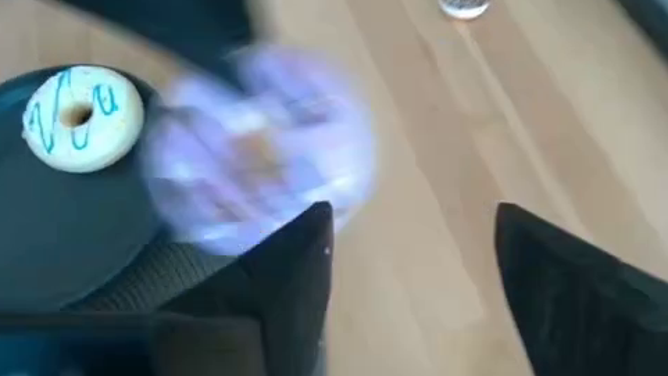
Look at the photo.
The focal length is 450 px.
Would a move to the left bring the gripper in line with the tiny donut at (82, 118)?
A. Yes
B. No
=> A
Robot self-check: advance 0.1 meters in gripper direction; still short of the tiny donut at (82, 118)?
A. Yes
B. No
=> A
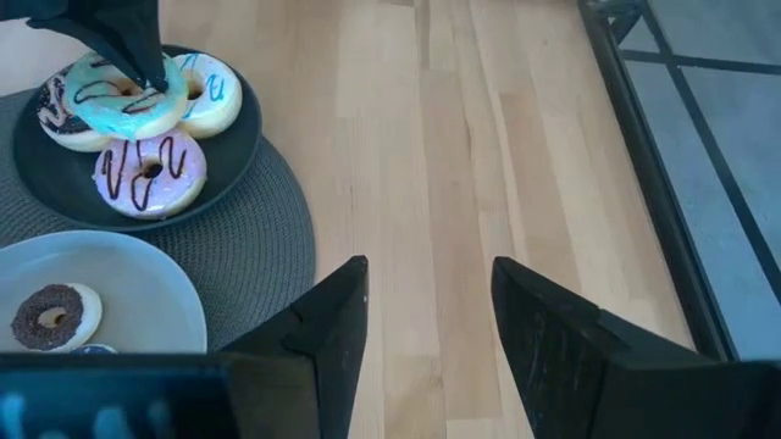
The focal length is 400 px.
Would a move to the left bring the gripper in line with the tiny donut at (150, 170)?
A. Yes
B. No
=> A
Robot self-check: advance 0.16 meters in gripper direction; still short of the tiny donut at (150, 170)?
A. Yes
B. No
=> A
